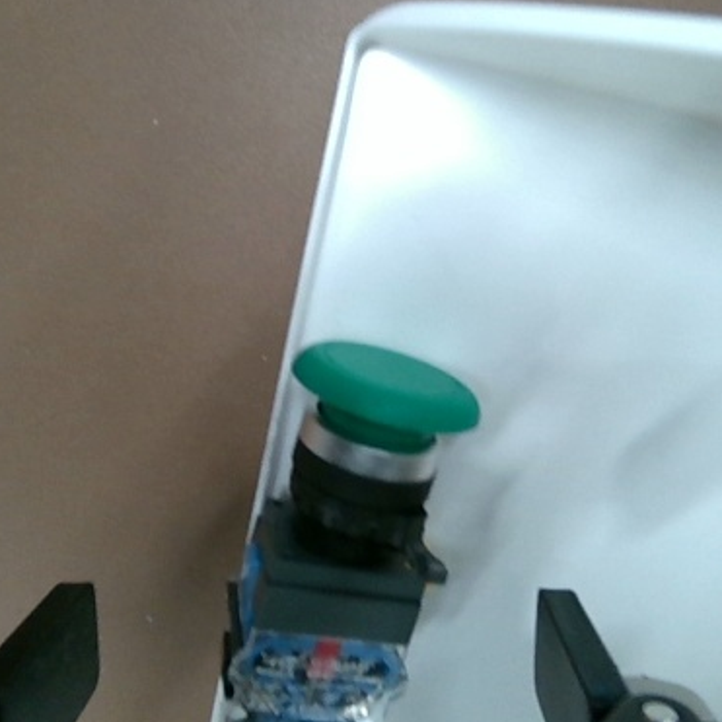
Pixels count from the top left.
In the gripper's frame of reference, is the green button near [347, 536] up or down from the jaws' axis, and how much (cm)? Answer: up: 1.6
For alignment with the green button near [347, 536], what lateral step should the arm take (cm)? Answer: right: 0.5
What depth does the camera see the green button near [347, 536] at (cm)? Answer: 16.2
